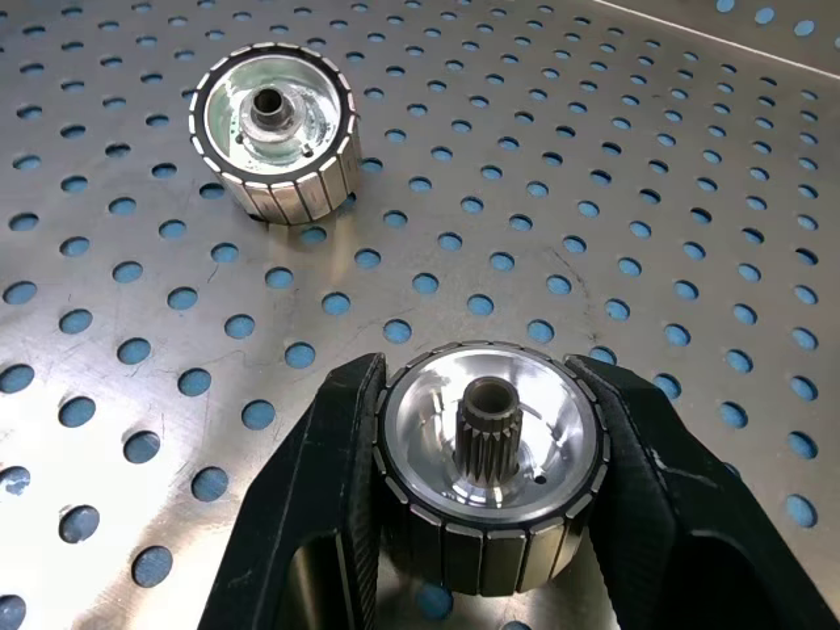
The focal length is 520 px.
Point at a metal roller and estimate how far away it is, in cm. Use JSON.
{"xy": [272, 110], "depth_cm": 12.4}
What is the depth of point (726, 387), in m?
0.121
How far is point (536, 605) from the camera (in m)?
0.090
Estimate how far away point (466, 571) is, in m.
0.075
